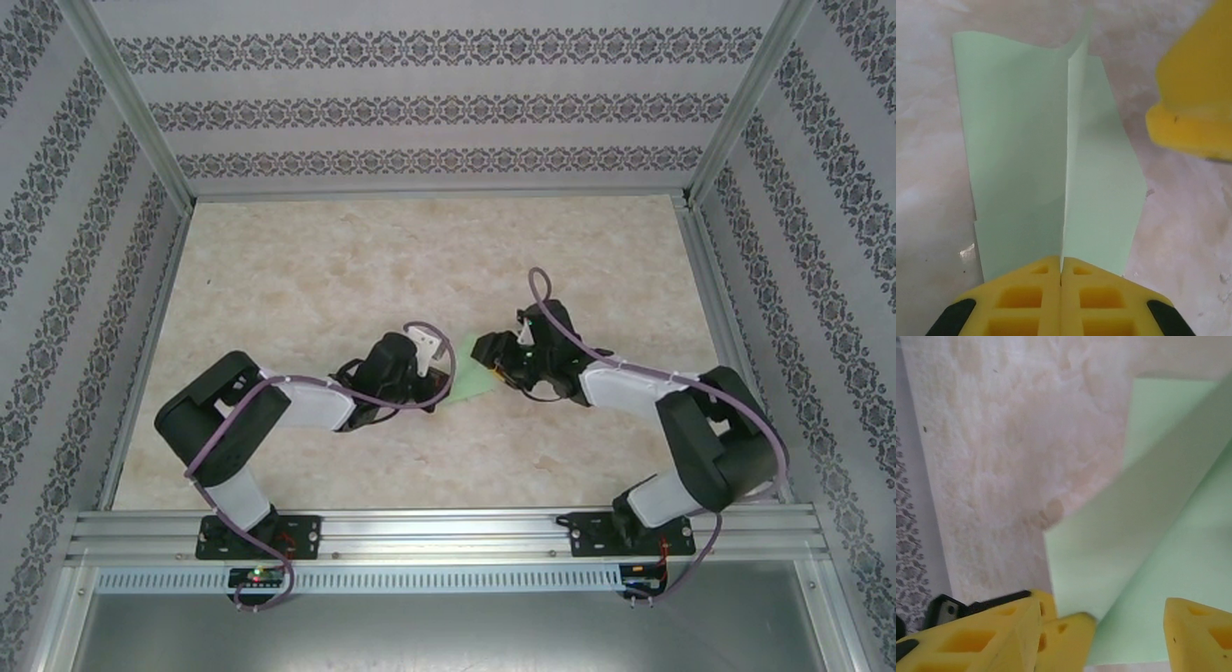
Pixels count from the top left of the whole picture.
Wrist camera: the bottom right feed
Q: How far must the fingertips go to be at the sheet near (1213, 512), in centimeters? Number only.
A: 6.2
